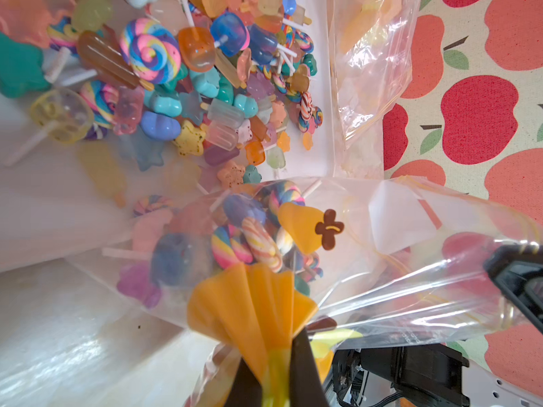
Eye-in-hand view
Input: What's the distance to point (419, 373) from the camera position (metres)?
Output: 0.336 m
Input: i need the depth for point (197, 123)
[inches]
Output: 6.0 in
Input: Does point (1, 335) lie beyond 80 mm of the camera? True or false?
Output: true
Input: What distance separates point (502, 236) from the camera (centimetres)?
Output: 11.6 cm
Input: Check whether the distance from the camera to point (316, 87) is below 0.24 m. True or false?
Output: false
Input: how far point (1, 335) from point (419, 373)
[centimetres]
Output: 44.2 cm
